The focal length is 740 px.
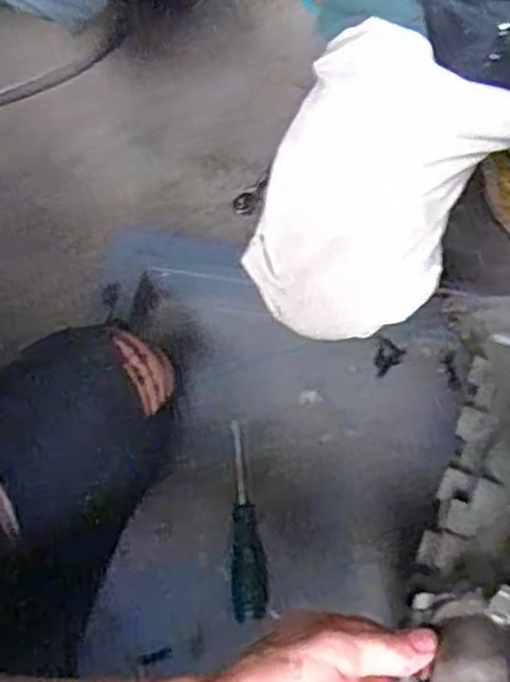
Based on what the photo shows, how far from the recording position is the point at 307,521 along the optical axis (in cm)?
73.6

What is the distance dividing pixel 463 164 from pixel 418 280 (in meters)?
0.15

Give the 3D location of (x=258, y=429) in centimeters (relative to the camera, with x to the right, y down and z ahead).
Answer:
(0.4, 8.7, 78.2)

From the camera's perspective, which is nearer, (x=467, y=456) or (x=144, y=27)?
(x=467, y=456)

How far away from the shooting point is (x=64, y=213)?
107.3 centimetres

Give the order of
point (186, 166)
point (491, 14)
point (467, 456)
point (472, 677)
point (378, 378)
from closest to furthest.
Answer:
point (472, 677) < point (467, 456) < point (491, 14) < point (378, 378) < point (186, 166)

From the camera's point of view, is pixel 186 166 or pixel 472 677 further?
pixel 186 166

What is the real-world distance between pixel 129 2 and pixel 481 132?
2.366 feet

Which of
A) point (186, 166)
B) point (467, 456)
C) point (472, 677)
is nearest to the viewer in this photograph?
point (472, 677)

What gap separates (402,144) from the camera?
723 mm

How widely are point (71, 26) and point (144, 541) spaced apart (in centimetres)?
57.5

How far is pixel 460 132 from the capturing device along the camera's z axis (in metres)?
0.73

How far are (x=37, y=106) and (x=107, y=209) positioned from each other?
221 mm

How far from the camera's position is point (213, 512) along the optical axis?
0.73 meters

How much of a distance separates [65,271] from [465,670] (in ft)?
2.44

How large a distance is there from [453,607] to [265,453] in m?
0.37

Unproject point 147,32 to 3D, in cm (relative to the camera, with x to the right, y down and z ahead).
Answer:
(-18.5, -52.6, 119.7)

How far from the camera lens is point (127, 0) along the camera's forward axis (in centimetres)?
117.5

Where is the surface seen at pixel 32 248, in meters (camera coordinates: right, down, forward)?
(-0.317, -0.133, 1.042)

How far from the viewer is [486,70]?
2.428 ft

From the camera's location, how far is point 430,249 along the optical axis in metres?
0.71

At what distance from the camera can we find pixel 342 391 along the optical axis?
0.81 metres

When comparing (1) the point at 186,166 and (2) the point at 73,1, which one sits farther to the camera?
(1) the point at 186,166
